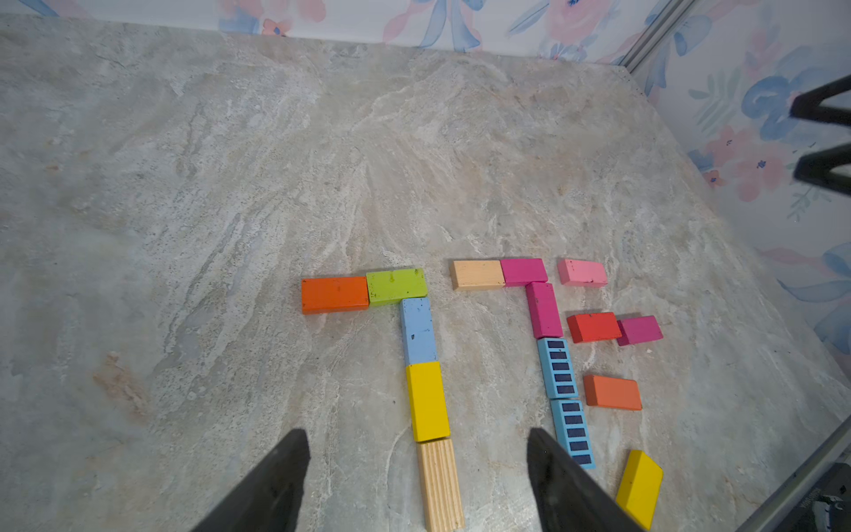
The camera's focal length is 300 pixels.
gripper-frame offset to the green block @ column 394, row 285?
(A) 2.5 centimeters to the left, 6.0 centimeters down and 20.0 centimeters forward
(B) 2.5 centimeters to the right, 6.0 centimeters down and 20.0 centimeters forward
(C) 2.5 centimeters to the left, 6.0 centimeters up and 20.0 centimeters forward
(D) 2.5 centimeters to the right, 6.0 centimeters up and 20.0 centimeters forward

A

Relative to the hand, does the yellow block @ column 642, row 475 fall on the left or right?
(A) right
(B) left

A

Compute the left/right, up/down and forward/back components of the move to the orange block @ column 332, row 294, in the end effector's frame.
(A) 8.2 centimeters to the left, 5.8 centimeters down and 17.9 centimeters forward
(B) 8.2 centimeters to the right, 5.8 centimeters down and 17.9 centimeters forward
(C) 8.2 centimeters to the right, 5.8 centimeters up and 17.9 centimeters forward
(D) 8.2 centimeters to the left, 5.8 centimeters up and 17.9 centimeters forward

A

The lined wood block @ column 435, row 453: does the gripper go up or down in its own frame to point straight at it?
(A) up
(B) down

B

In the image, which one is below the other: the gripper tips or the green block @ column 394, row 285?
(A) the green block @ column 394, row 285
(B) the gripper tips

B

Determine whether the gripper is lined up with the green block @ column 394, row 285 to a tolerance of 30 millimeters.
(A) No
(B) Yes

A

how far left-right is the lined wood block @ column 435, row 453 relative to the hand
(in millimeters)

14 millimeters to the right

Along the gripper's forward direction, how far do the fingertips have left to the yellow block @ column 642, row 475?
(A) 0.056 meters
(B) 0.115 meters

B

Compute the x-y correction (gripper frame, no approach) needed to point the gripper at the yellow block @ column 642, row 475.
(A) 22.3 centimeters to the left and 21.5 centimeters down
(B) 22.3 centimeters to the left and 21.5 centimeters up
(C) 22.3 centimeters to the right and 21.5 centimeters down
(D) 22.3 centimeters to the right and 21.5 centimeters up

C

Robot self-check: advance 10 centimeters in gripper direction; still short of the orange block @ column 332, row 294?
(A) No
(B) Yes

B

